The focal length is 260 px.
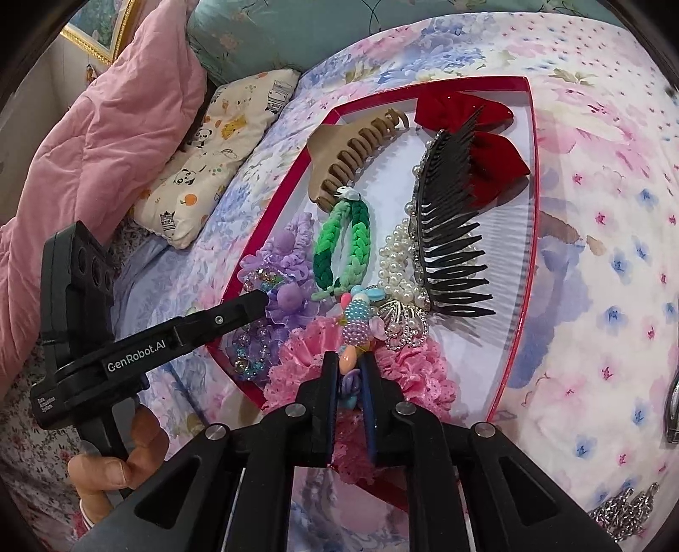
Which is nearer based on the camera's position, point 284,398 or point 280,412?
point 280,412

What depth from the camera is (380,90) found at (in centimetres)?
25.5

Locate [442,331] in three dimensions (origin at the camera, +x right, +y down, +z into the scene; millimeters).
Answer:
(50, 21, 125)

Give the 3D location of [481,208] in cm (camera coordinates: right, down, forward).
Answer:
(8.1, -4.9, 13.5)

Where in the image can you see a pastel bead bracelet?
(357, 314)

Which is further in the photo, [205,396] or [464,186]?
[205,396]

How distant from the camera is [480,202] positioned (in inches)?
5.18

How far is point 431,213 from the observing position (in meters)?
0.123

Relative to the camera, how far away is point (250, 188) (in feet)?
1.104

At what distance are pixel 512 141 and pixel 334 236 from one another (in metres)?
0.150

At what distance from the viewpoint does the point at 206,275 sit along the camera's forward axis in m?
0.309

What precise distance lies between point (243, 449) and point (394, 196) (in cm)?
17.7

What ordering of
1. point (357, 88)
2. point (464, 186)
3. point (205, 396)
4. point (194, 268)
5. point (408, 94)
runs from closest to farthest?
point (464, 186) → point (408, 94) → point (205, 396) → point (357, 88) → point (194, 268)

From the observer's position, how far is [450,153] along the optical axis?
124 millimetres

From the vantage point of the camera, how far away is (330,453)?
66 mm

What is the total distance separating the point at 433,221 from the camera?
122 millimetres

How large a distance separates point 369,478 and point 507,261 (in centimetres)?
12.5

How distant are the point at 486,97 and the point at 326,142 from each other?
0.151 meters
